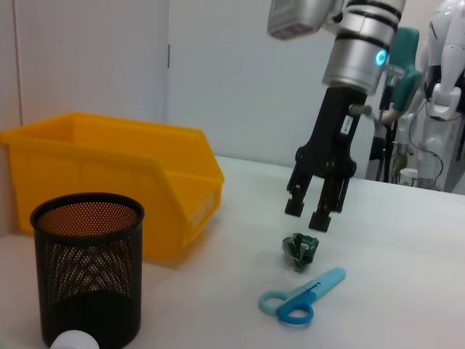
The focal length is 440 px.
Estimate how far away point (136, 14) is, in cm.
71.7
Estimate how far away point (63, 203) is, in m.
0.36
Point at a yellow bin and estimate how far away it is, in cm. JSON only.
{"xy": [46, 159], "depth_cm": 46.8}
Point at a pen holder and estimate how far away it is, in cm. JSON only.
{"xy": [71, 263], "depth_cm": 31.3}
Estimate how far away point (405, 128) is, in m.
2.27
